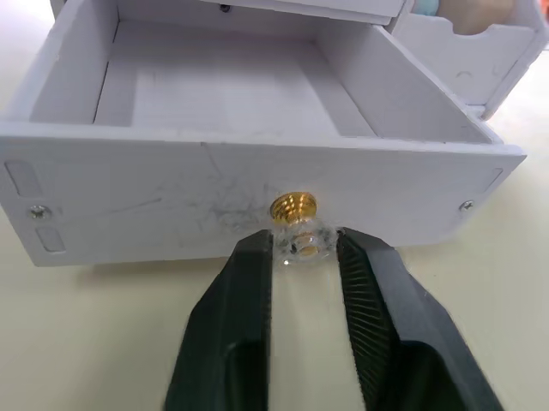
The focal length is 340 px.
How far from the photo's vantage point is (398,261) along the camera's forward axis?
0.244ft

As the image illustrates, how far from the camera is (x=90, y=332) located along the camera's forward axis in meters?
0.099

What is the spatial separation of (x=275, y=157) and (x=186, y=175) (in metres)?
0.022

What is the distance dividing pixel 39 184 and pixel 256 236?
53 millimetres

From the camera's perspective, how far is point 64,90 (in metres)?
0.101

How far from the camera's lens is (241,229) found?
10.1cm

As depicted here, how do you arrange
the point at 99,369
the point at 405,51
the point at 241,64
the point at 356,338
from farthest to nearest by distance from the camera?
the point at 241,64
the point at 405,51
the point at 99,369
the point at 356,338

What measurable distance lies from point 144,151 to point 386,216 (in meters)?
0.076

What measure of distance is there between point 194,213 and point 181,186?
0.011 meters

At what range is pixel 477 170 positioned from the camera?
0.104m

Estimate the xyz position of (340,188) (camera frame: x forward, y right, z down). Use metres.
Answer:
(0.097, 0.019, -0.004)

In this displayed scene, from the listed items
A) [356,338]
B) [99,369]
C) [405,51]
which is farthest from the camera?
[405,51]

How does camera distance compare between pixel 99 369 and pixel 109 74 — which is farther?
pixel 109 74

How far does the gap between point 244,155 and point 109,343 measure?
6.9 cm

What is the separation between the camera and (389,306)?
2.45 inches

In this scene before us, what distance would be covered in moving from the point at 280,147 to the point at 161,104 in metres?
0.093

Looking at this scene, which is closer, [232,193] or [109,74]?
[232,193]

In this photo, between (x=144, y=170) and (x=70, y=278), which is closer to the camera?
(x=144, y=170)

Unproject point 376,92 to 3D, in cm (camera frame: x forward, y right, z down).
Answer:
(16.9, 5.0, -5.5)

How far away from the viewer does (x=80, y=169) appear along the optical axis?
0.076 meters

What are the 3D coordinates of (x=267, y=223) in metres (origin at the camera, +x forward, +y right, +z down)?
(0.101, -0.002, 0.006)

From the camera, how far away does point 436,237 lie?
0.128 metres

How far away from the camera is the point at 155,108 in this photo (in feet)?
0.490
